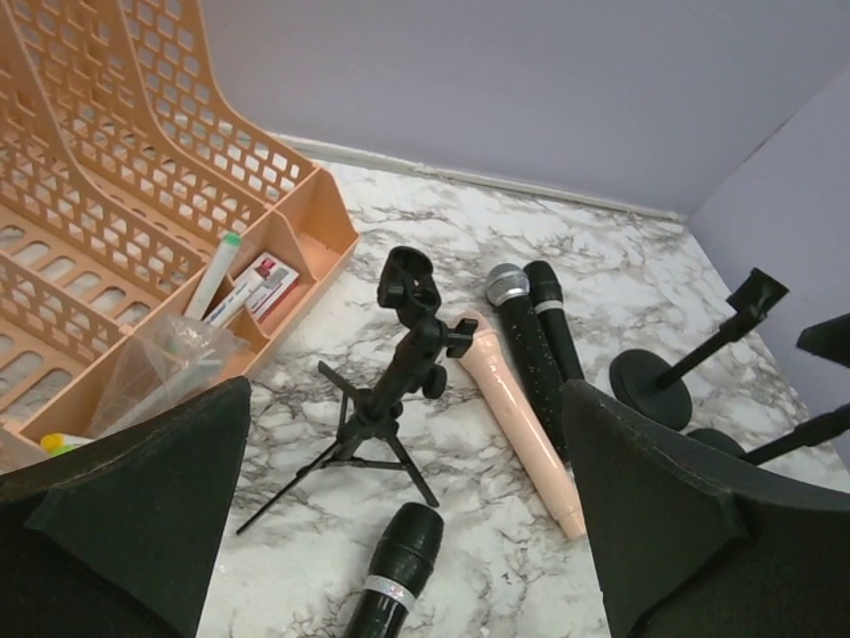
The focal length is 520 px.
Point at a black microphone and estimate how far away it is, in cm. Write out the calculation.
Location: (408, 545)
Edges: (369, 566), (424, 586)
Size in pixels = √((424 - 369)² + (586 - 566)²) = 59 px
Actual size ≈ 4.1 cm
Distance from the camera = focal length × actual size / size in pixels = 520 × 4.1 / 59 = 36.1 cm
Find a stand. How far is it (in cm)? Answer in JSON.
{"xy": [647, 384], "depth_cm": 61.5}
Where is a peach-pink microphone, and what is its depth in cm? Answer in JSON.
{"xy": [482, 359], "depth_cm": 50.8}
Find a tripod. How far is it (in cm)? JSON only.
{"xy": [405, 289], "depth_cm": 29.6}
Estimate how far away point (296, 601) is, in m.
0.357
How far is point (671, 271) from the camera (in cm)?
82.7
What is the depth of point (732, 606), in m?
0.068
